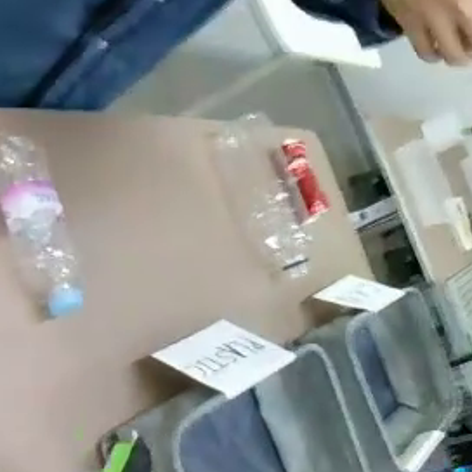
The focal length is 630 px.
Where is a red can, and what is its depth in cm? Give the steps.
Pixel: (295, 155)
Opposite edges: (288, 139), (318, 213)
Size in pixels = √((318 - 288)² + (213 - 139)²) = 80 px
Actual size ≈ 12.8 cm
Depth = focal length · actual size / size in pixels = 630 · 12.8 / 80 = 100.8 cm
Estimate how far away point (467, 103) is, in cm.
323.2
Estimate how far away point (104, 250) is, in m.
0.65
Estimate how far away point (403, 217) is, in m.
1.92
